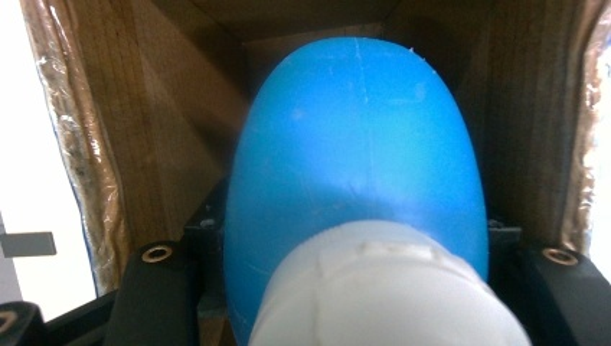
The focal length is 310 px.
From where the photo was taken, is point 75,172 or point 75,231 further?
point 75,231

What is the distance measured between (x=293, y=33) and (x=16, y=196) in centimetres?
25.9

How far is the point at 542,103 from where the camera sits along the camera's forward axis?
6.9 centimetres

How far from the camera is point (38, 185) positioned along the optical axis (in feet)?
0.822

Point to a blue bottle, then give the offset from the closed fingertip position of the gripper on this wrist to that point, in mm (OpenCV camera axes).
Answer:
[356, 144], offset (0, -13, -46)

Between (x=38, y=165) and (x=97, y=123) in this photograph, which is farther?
(x=38, y=165)

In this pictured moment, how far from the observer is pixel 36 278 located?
0.889 feet

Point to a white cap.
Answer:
(382, 287)

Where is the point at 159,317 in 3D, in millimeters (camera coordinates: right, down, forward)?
(-26, 26, 56)

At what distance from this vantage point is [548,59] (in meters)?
0.066

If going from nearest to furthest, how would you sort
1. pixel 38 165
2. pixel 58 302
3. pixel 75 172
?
1. pixel 75 172
2. pixel 38 165
3. pixel 58 302

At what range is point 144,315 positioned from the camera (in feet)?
0.183

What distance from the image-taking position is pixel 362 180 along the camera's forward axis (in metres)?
0.065

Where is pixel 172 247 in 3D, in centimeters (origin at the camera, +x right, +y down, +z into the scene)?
(-3.0, 1.7, 7.1)

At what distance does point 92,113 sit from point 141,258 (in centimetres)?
3.2

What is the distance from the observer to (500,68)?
82 mm

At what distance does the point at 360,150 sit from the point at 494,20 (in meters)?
0.056

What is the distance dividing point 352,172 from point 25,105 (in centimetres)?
28.4

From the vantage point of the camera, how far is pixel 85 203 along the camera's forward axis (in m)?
0.064
